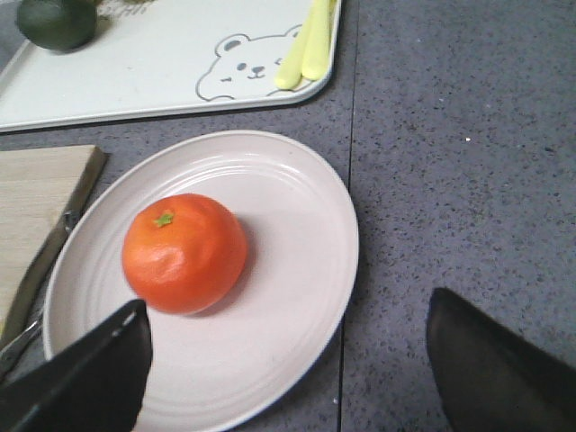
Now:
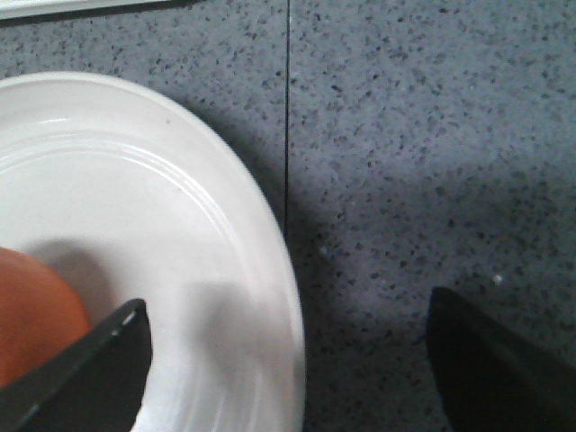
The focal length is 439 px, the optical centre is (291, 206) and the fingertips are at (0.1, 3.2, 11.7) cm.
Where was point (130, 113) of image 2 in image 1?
[269, 153]
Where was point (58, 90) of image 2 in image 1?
[230, 139]
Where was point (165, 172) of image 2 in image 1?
[285, 181]
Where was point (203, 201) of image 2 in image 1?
[306, 192]
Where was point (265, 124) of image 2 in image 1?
[338, 160]
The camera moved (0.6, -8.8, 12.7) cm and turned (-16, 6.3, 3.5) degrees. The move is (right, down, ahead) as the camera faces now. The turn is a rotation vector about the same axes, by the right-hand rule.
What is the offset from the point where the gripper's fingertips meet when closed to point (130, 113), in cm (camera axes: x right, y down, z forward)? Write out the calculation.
In image 1: (269, 153)
Lens distortion: small
Corrected for the turn = (269, 153) rotated by (16, -6.3, -3.5) degrees = (209, 22)
Parallax in y = 22 - 113 = -91 px
Pixels from centre = 22 - 206 = -184 px
Depth = (focal length × move down - pixels from centre × move ahead) / parallax = (439 × (-8.8) - (-184) × 12.7) / (-91) = (-3863.2 - (-2336.8)) / (-91) = -1526.4 / (-91) = 16.8 cm
Right of the camera = (x - centre x) × depth / focal length = (130 - 291) × 16.8 / 439 = -6.2 cm
Down from the camera = (y - centre y) × depth / focal length = (113 - 206) × 16.8 / 439 = -3.6 cm
Offset = (right, down, depth) - fingertips = (-6.2, -3.6, 16.8) - (0.1, 3.2, 11.7) = (-6.3, -6.8, 5.1) cm
Would the fingertips close on that exact spot? no
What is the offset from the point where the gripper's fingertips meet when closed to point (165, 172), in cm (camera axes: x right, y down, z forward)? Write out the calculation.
In image 1: (285, 181)
Lens distortion: small
Corrected for the turn = (285, 181) rotated by (16, -6.3, -3.5) degrees = (229, 54)
Parallax in y = 54 - 172 = -118 px
Pixels from centre = 54 - 206 = -152 px
Depth = (focal length × move down - pixels from centre × move ahead) / parallax = (439 × (-8.8) - (-152) × 12.7) / (-118) = (-3863.2 - (-1930.4)) / (-118) = -1932.8 / (-118) = 16.4 cm
Right of the camera = (x - centre x) × depth / focal length = (165 - 291) × 16.4 / 439 = -4.7 cm
Down from the camera = (y - centre y) × depth / focal length = (172 - 206) × 16.4 / 439 = -1.3 cm
Offset = (right, down, depth) - fingertips = (-4.7, -1.3, 16.4) - (0.1, 3.2, 11.7) = (-4.8, -4.5, 4.7) cm
Would the fingertips close on that exact spot? no
